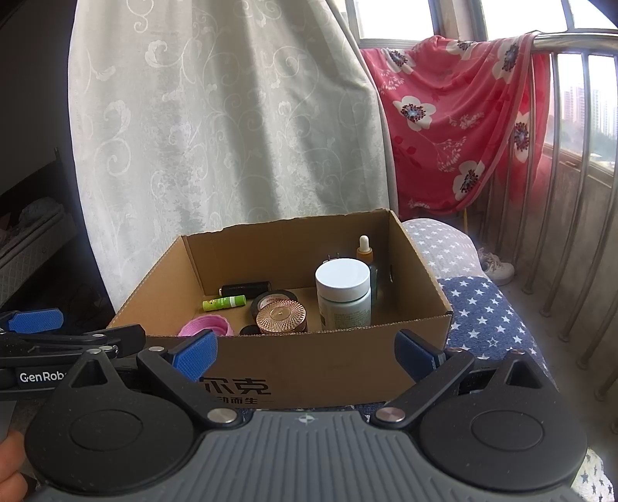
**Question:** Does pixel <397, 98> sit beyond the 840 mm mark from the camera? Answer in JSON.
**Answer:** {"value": true}

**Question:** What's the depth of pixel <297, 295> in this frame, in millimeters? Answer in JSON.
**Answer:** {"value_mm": 423}

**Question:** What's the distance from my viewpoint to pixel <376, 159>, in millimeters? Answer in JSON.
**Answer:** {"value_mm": 1084}

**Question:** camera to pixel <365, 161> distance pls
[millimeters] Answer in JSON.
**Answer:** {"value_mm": 1079}

